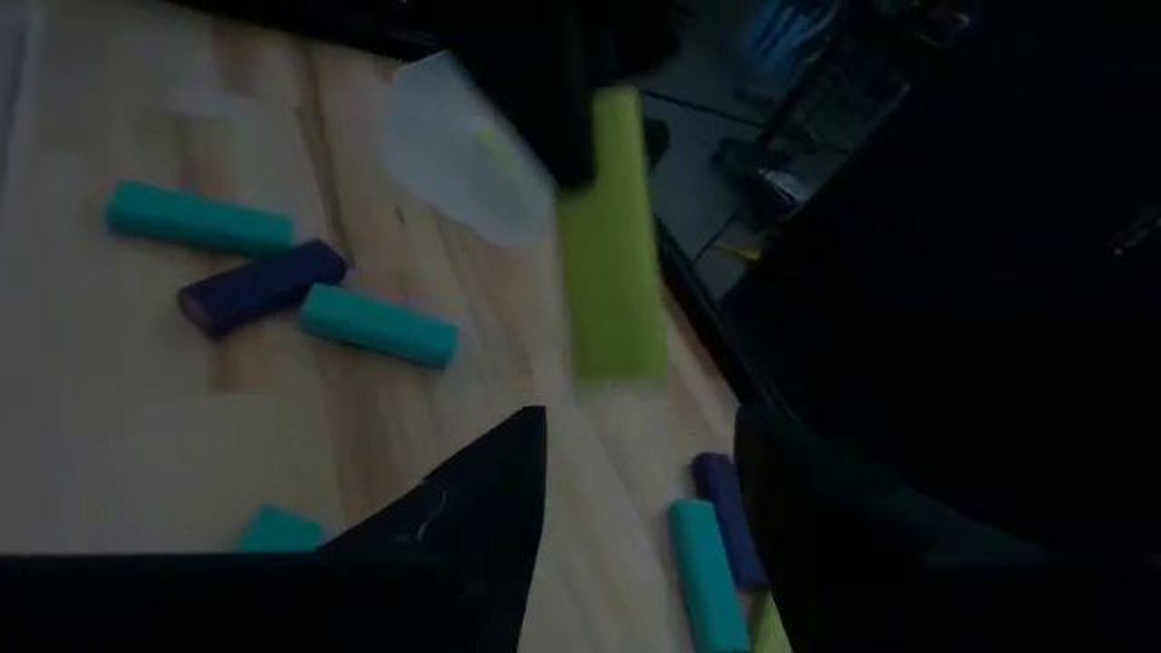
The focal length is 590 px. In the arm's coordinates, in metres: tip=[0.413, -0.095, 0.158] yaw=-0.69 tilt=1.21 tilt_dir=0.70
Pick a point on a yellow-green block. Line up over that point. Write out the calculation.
Yellow-green block: pixel (606, 216)
Where the gripper would land: below the picture
Offset right in the picture ≈ -0.006 m
Offset up in the picture ≈ 0.067 m
Picture right, in the arm's axes = (cos(yaw), sin(yaw)) = (cos(-0.69), sin(-0.69)) = (0.771, -0.637)
Picture up, in the arm's axes = (-sin(yaw), cos(yaw)) = (0.637, 0.771)
Move = offset right · picture right + offset up · picture up = -0.006 · (0.771, -0.637) + 0.067 · (0.637, 0.771) = (0.038, 0.055) m
Goal = tip + move = (0.413, -0.095) + (0.038, 0.055) = (0.451, -0.040) m
Length of the move = √(0.038² + 0.055²) = 0.067 m
Lined up before the move (within 0.02 m)? 0.067 ≥ 0.02, so no
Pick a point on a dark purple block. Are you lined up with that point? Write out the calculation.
Dark purple block: pixel (263, 287)
Where the gripper would land: below the picture
Offset right in the picture ≈ -0.111 m
Offset up in the picture ≈ 0.148 m
Picture right, in the arm's axes = (cos(yaw), sin(yaw)) = (cos(-0.69), sin(-0.69)) = (0.771, -0.637)
Picture up, in the arm's axes = (-sin(yaw), cos(yaw)) = (0.637, 0.771)
Move = offset right · picture right + offset up · picture up = -0.111 · (0.771, -0.637) + 0.148 · (0.637, 0.771) = (0.009, 0.185) m
Goal = tip + move = (0.413, -0.095) + (0.009, 0.185) = (0.422, 0.090) m
Length of the move = √(0.009² + 0.185²) = 0.185 m
Lined up (within 0.02 m)? 0.185 ≥ 0.02, so no
